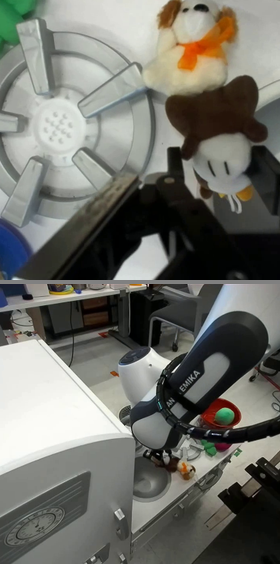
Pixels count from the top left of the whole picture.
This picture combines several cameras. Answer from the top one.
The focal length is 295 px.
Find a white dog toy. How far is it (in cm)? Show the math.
Pixel: (188, 72)
Opposite edges: (158, 40), (227, 58)
Size in pixels = √((227 − 158)² + (58 − 40)²) = 71 px
Actual size ≈ 4.3 cm
Depth = focal length × actual size / size in pixels = 295 × 4.3 / 71 = 17.9 cm
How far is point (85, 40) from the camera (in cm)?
20.7
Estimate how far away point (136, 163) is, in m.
0.208
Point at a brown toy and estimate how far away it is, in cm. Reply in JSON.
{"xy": [214, 111], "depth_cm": 15.4}
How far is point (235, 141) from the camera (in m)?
0.150
